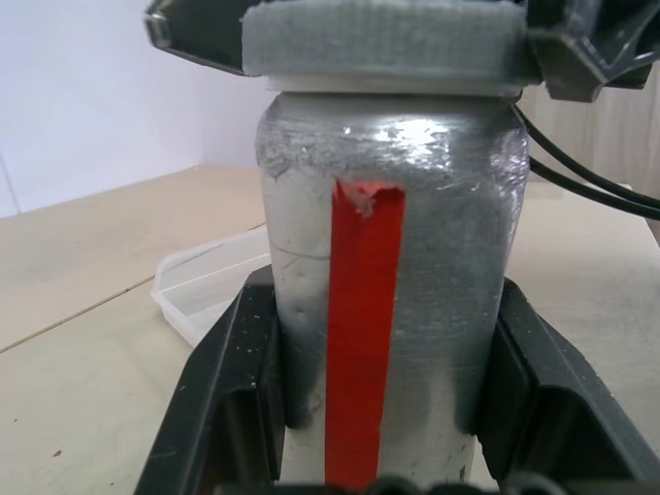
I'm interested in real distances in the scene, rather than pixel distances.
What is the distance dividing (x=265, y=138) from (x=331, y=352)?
0.113 ft

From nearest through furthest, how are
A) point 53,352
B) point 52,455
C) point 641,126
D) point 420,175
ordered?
1. point 420,175
2. point 52,455
3. point 53,352
4. point 641,126

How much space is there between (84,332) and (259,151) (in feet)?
0.919

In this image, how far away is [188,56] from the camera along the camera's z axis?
7.2 cm

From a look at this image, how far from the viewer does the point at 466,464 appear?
7.9cm

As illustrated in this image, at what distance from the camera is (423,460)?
0.237 feet

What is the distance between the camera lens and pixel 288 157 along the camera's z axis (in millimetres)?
60

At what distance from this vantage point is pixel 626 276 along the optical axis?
313 mm

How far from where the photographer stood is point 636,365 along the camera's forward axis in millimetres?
221

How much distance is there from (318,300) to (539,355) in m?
0.035

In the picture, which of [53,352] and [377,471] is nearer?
[377,471]

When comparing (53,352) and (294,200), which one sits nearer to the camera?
(294,200)

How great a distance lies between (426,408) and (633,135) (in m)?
0.987

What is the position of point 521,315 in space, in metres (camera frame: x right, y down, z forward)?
(0.033, 0.012, 0.070)

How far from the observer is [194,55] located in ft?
0.235

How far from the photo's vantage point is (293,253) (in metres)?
0.064

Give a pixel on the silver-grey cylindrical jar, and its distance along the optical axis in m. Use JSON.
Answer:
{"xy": [387, 268], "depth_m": 0.057}

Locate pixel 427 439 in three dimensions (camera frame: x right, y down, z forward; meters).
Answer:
(0.017, 0.034, 0.070)
